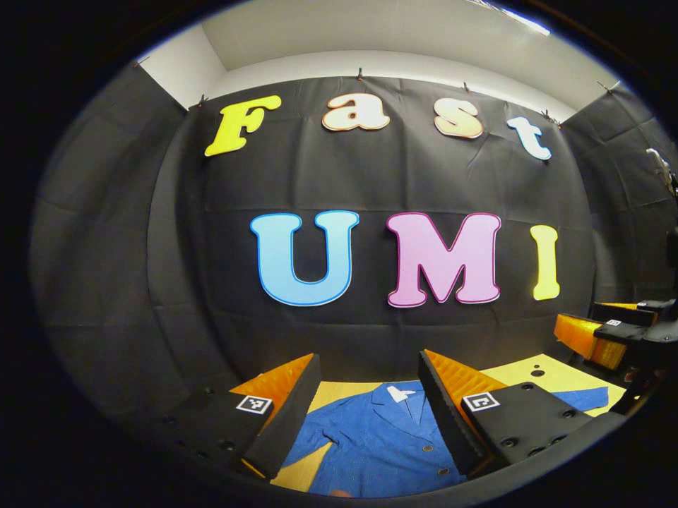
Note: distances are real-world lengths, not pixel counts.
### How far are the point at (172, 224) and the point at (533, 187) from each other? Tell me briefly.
Straight line: 1.308 m.

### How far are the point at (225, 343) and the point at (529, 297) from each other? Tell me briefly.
Straight line: 1.067 m.

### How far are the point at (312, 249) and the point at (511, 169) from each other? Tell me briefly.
Straight line: 0.744 m.

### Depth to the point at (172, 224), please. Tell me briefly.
Its depth is about 0.675 m.

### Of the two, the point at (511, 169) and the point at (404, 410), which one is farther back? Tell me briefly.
It's the point at (511, 169).

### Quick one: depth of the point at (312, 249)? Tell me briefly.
I'd say 0.645 m.

